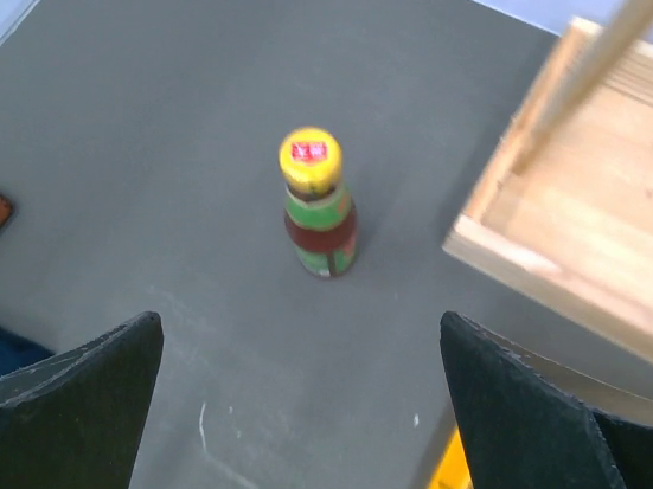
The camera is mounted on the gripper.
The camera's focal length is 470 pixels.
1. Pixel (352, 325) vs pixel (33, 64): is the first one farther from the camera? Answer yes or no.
No.
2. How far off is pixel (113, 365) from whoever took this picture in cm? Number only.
10.8
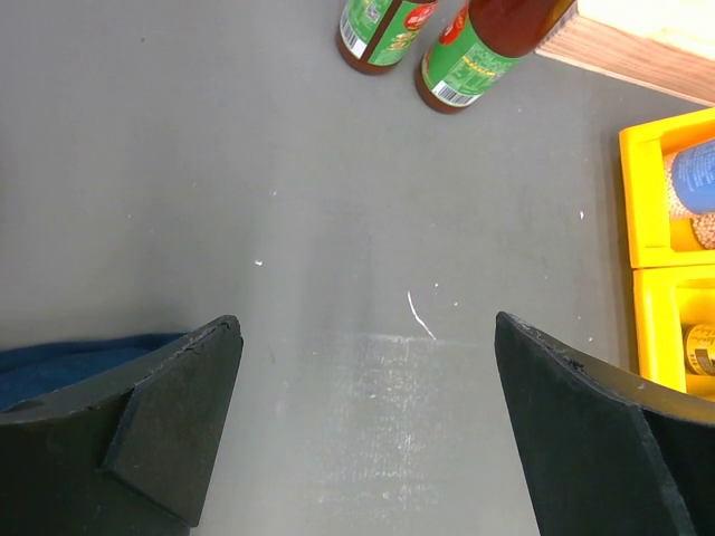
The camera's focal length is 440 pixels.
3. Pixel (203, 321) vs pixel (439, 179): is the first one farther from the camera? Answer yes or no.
No.
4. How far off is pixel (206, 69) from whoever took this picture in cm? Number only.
29.4
